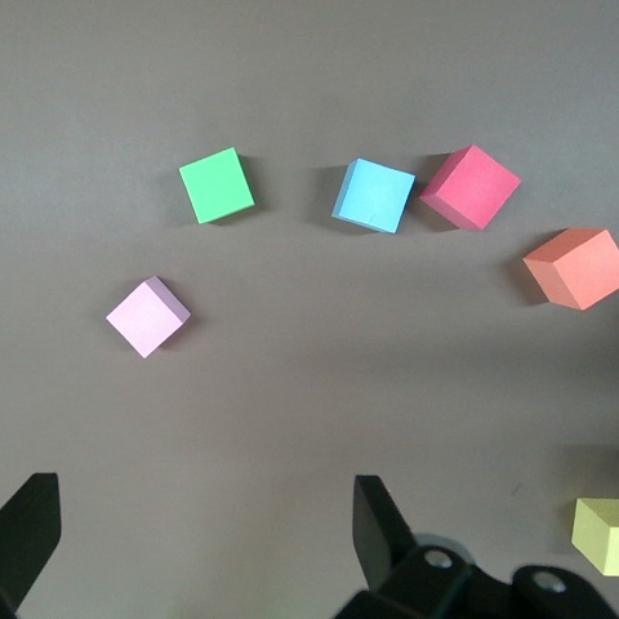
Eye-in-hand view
To grab the blue block located at 375,190, do I steer left or right? Answer: right
Fingertips: closer than 0.2m to the green block located at 214,181? Yes or no? Answer: No
How big a vertical shift, in the gripper's own frame, aims the gripper at the blue block located at 375,190 in metres? Answer: up by 0.158
With 0.6m more along my pointing direction, would I still be short of the blue block located at 375,190? Yes or no? Answer: No
